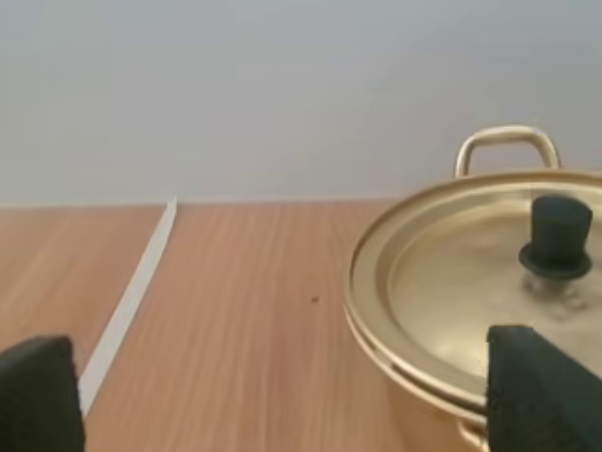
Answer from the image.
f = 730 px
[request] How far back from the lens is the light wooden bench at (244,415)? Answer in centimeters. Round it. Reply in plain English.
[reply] The distance between the lens and the light wooden bench at (244,415) is 33 cm.
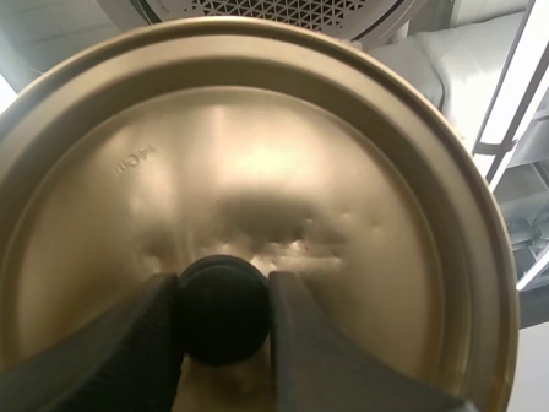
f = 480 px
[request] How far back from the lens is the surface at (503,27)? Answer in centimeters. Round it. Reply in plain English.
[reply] The distance between the lens and the surface at (503,27) is 167 cm.
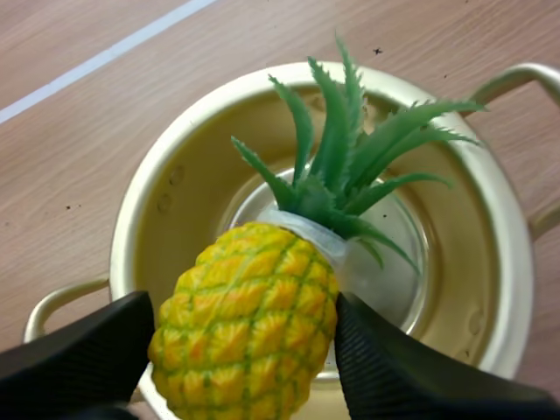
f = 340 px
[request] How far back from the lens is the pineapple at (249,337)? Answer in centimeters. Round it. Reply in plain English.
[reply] The distance between the lens and the pineapple at (249,337) is 8 cm.
